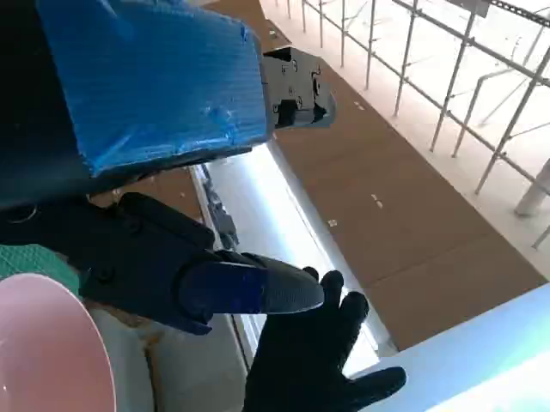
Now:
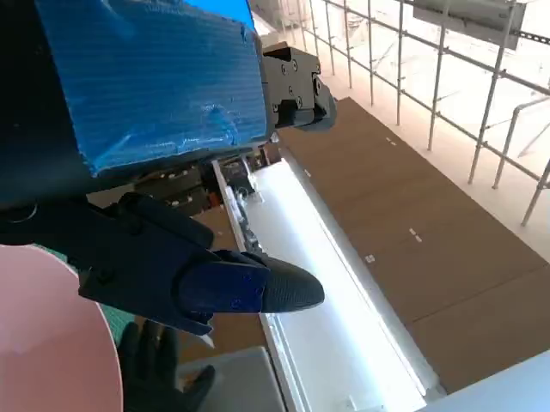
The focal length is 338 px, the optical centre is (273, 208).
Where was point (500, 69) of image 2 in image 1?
[469, 36]
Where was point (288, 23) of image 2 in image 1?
out of view
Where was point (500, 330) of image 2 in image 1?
[448, 291]
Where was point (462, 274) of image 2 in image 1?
[418, 238]
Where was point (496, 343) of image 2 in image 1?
[443, 302]
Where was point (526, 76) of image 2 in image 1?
[492, 46]
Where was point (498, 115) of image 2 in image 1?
[462, 84]
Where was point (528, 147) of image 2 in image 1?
[488, 117]
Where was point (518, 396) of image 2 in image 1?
[459, 351]
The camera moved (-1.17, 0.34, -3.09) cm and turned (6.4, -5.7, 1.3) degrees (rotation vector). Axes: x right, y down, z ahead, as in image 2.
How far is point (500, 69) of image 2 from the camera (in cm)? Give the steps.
Match in image 1: (469, 36)
Lens distortion: small
With the camera's turn undone = (469, 36) rotated by (-6.4, 5.7, -1.3) degrees = (501, 67)
Shift in y = 67 − 69 = -2 px, too small to triangulate
Depth by eye ≈ 261.8 cm
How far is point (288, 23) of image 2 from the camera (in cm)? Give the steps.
Match in image 1: out of view, so can't triangulate
Depth by eye ≈ 502.0 cm
